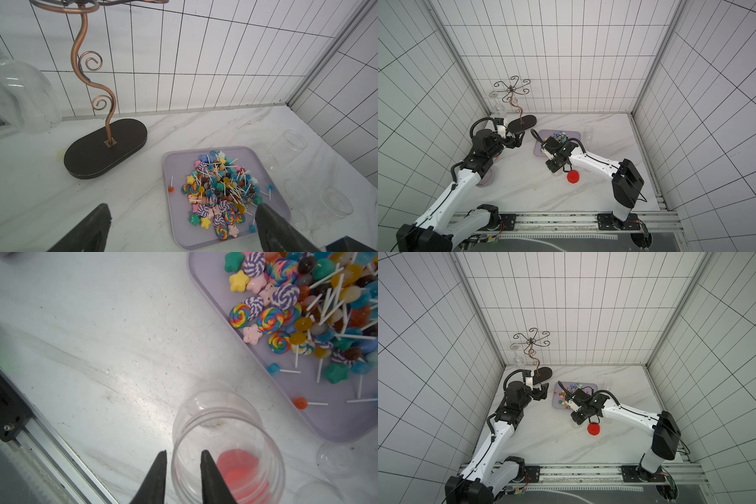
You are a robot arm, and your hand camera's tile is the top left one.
Measured from the fingertips, the candies at (219, 192) is 29 cm away.
